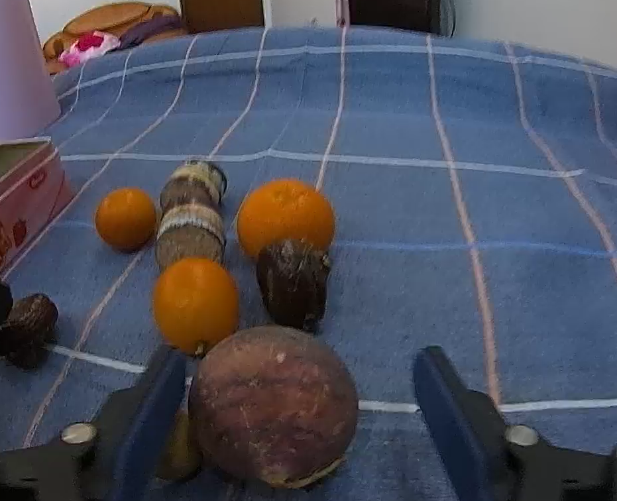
Please give distance of the spot at (158, 411) from the large reddish-brown round fruit located at (273, 405). Around 28 mm.
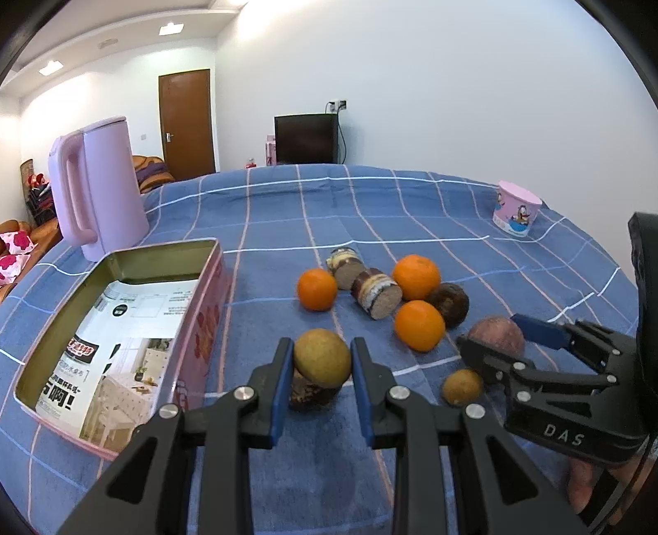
Please give distance of the open pink tin box located at (204, 313) from the small green-brown fruit located at (462, 387). Around 178 mm.
